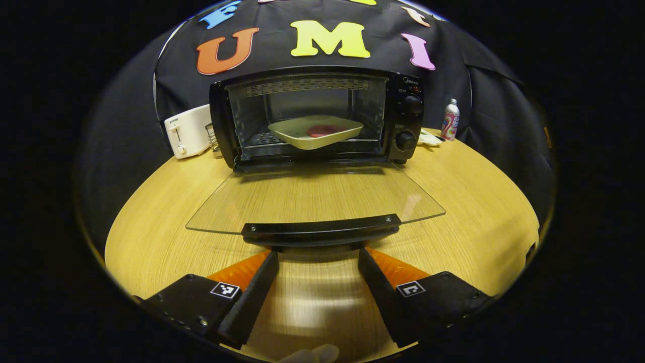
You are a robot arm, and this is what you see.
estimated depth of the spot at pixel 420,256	125 mm
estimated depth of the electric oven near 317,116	316 mm
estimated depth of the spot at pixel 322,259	138 mm
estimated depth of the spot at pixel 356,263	133 mm
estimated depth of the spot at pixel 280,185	230 mm
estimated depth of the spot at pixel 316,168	264 mm
